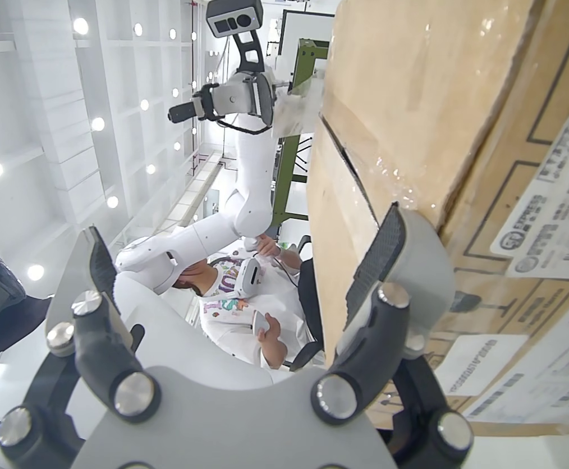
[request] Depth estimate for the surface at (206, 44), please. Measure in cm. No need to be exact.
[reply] 585 cm
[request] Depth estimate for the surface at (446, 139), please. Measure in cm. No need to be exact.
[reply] 8 cm
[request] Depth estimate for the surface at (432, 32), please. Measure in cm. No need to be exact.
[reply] 9 cm
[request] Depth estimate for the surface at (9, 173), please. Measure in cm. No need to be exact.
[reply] 281 cm
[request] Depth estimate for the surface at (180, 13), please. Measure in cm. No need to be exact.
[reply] 534 cm
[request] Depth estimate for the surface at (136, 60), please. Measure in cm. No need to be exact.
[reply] 438 cm
